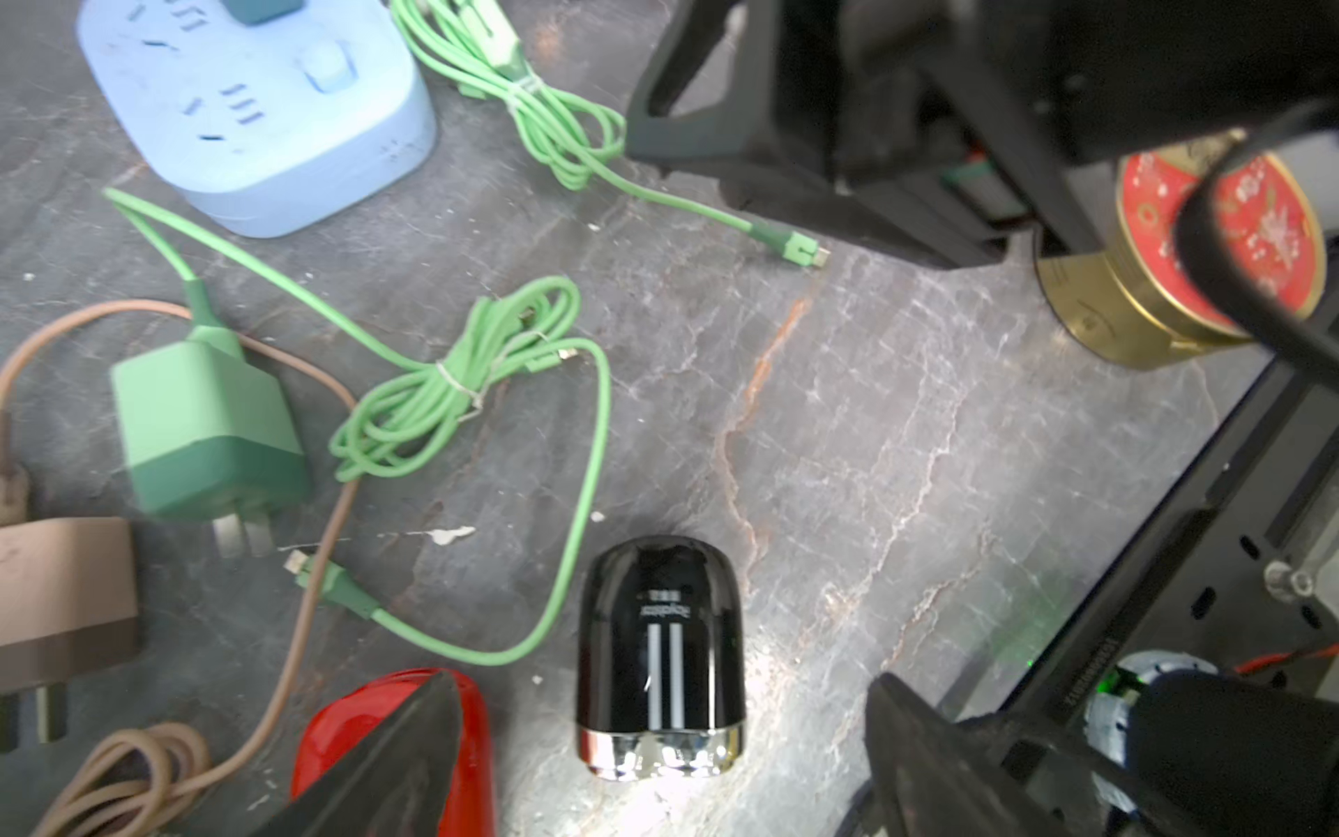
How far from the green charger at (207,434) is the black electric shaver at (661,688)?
about 6.0 in
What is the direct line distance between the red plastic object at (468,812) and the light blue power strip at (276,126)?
about 8.7 in
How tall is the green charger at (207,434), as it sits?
about 1.7 in
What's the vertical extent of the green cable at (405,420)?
about 1.4 in
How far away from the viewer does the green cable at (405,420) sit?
about 6.3 in
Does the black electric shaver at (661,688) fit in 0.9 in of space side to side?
no
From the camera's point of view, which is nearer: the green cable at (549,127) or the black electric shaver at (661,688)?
the black electric shaver
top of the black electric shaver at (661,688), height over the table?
about 1.3 in
